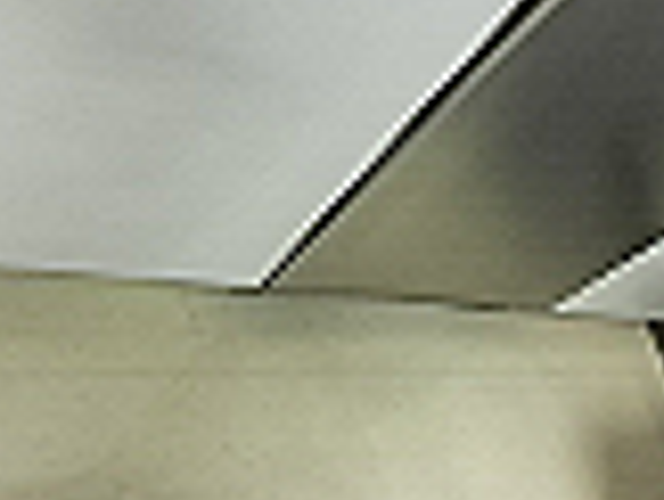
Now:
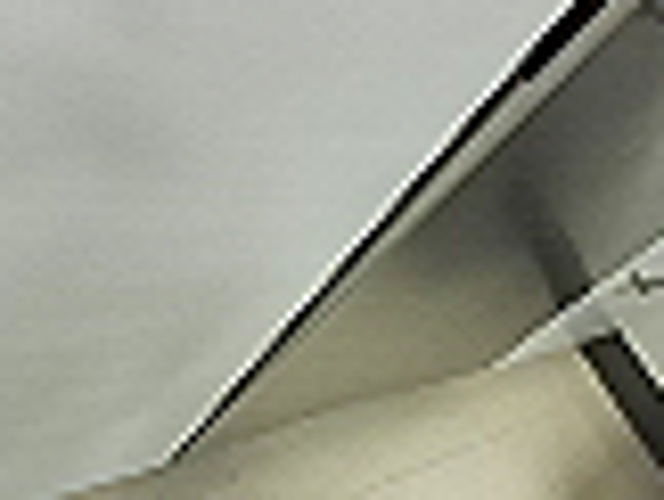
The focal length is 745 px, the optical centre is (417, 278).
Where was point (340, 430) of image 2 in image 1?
[407, 322]
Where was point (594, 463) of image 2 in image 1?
[636, 425]
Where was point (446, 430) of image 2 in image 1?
[501, 353]
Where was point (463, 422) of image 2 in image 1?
[518, 352]
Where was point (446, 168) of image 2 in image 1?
[495, 48]
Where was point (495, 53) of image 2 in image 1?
out of view
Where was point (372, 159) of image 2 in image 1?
[436, 24]
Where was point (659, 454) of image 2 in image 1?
out of view
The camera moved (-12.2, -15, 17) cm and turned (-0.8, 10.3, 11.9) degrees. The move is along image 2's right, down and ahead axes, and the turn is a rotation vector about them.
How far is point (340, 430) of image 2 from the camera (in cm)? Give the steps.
Match in image 1: (407, 322)
Lens distortion: small
Without the rotation = (407, 322) rotated by (0.8, -10.3, -11.9) degrees = (281, 327)
Shift in y = 327 − 430 = -103 px
Pixels from centre = 327 − 278 = 49 px
Depth = (focal length × move down − pixels from centre × move ahead) ÷ shift = (745 × (-15) − 49 × 17) ÷ (-103) = (-11175 − 833) ÷ (-103) = -12008 ÷ (-103) = 116.6 cm
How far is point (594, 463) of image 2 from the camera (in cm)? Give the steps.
Match in image 1: (636, 425)
Lens distortion: small
Without the rotation = (636, 425) rotated by (0.8, -10.3, -11.9) degrees = (520, 376)
Shift in y = 376 − 463 = -87 px
Pixels from centre = 376 − 278 = 98 px
Depth = (focal length × move down − pixels from centre × move ahead) ÷ shift = (745 × (-15) − 98 × 17) ÷ (-87) = (-11175 − 1666) ÷ (-87) = -12841 ÷ (-87) = 147.6 cm
